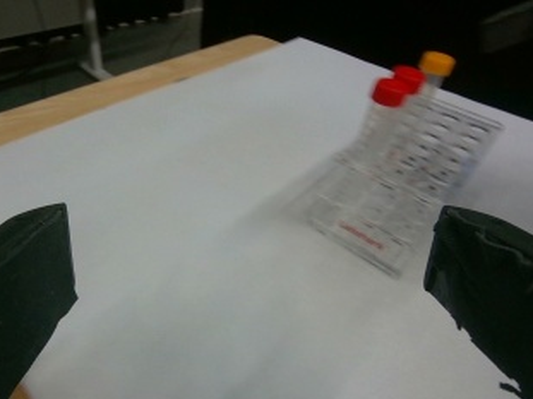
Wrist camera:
Would you say the cap at (389,95) is wider than 2 in?
no

Could you estimate how far the cap at (389,95) is from the camera? Use inches.
8.9 in

